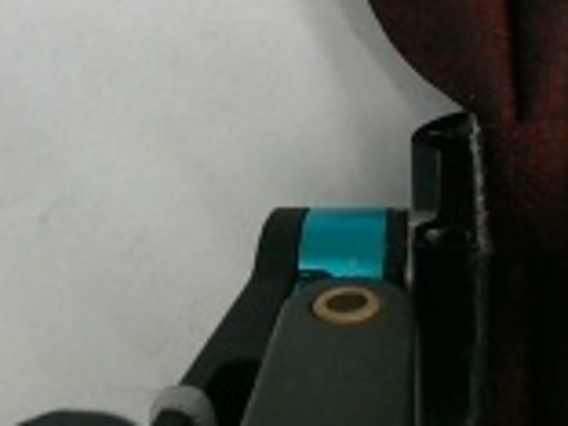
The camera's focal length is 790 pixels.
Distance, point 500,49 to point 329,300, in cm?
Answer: About 3.5 cm
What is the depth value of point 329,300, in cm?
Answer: About 7.1 cm
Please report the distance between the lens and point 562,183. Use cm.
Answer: About 8.2 cm
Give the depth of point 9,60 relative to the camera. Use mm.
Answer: About 118 mm
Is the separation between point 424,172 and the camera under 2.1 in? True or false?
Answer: False
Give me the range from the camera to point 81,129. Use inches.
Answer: About 4.6 in
